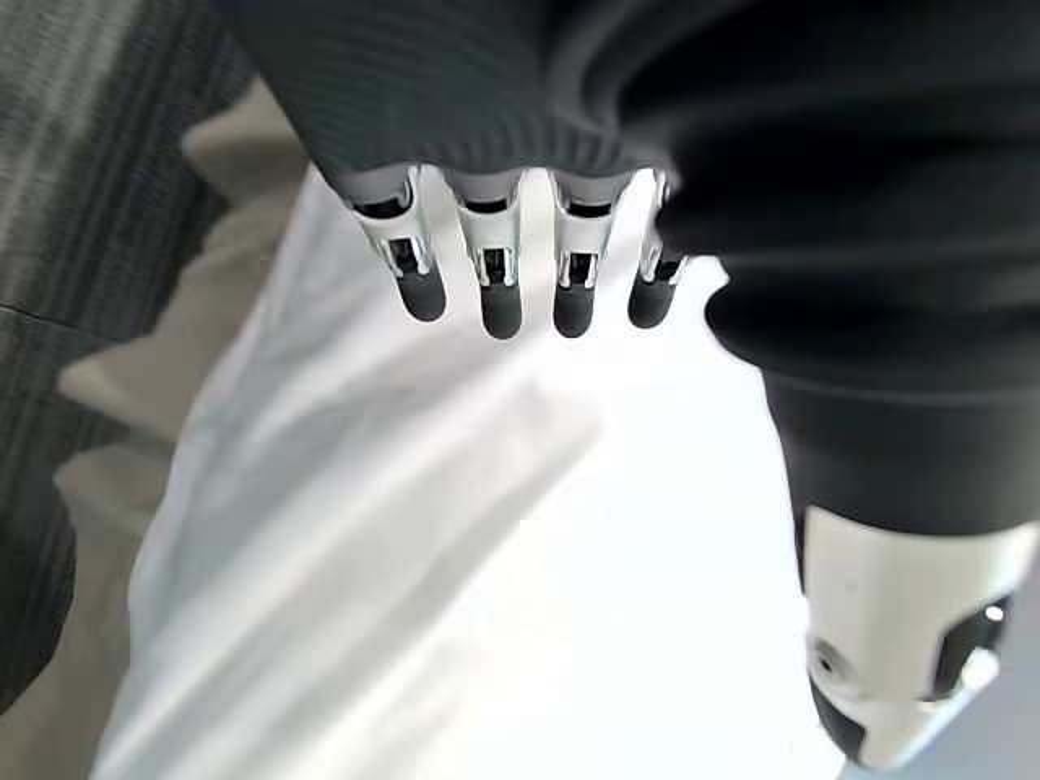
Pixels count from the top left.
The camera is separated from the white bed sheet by 231 mm.
